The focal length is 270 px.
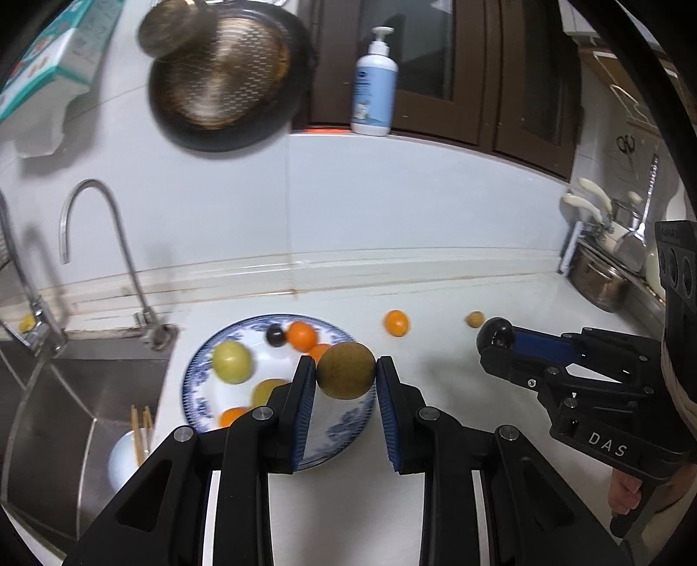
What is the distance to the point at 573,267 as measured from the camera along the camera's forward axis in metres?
0.53

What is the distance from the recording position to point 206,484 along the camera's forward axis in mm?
58

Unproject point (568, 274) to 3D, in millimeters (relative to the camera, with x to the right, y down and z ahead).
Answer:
(628, -59, 558)

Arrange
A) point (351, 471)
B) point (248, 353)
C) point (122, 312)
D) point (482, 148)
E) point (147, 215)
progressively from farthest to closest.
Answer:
point (482, 148), point (122, 312), point (147, 215), point (248, 353), point (351, 471)

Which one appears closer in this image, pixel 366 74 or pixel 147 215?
pixel 366 74

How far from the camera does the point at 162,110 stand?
0.686ft

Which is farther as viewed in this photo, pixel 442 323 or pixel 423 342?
pixel 442 323

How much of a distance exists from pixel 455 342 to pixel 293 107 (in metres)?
0.38

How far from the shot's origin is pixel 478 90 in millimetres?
356

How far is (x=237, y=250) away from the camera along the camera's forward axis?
0.38 metres

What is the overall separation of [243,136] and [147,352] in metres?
0.33

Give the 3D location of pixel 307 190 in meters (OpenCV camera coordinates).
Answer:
(-0.053, -0.150, 0.357)

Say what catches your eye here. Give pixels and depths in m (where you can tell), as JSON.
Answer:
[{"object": "steel sink", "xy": [79, 392]}, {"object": "plate", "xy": [349, 440], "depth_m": 0.220}]

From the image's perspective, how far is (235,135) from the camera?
0.876 feet

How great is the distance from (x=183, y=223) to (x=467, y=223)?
1.582ft

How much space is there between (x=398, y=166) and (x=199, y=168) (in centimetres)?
28.8

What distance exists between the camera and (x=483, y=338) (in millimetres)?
154

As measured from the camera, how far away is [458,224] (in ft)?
1.47
